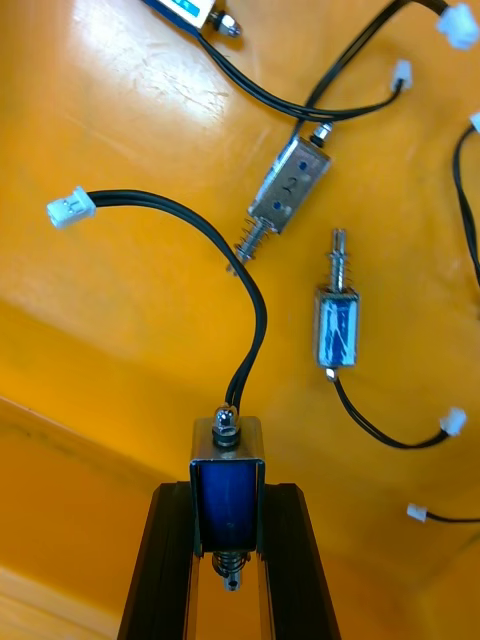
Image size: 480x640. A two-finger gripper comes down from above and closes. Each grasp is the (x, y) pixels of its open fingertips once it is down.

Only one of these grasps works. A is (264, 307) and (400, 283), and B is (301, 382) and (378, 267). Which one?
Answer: B

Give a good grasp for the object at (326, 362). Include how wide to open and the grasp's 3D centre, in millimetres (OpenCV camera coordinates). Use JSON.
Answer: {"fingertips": [[289, 366], [381, 344]], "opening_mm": 39, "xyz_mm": [44, 19, 165]}

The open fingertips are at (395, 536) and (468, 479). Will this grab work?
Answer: Yes

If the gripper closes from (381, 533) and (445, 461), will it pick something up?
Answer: Yes

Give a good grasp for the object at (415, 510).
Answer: [[413, 525], [447, 488]]

